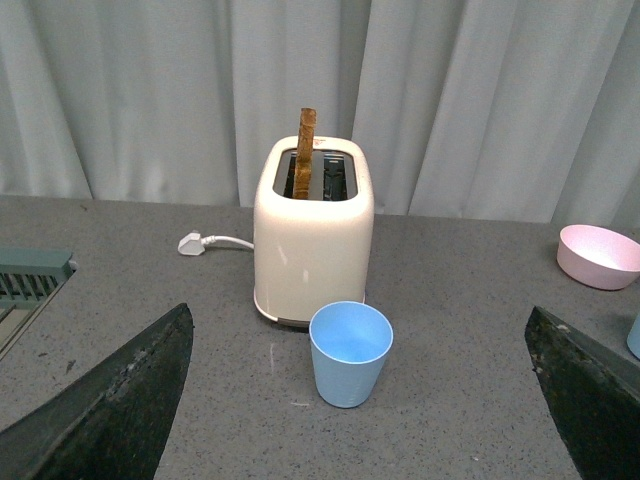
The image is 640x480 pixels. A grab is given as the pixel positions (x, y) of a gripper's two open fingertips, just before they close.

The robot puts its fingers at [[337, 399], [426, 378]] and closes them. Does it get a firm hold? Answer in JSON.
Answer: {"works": false, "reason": "slips"}

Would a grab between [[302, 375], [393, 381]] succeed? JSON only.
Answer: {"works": true}

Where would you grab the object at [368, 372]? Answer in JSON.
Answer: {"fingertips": [[301, 361], [388, 387]]}

